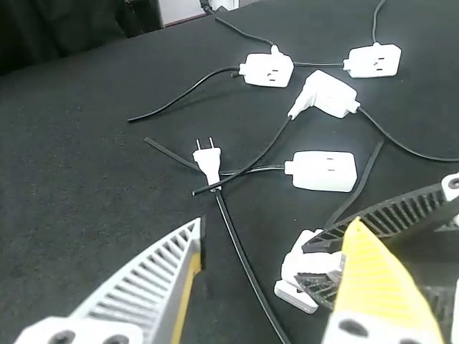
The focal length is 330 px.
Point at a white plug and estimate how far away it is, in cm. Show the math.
Location: (263, 69)
Edge pixels: (244, 63), (293, 68)
Apparent size = sqrt((293 - 244)**2 + (68 - 63)**2) = 49 px
Actual size ~ 5.2 cm
Depth = focal length * actual size / apparent size = 330 * 5.2 / 49 = 35.0 cm
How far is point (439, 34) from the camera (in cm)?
39.1
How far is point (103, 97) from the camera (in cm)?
35.4
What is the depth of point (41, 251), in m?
0.255
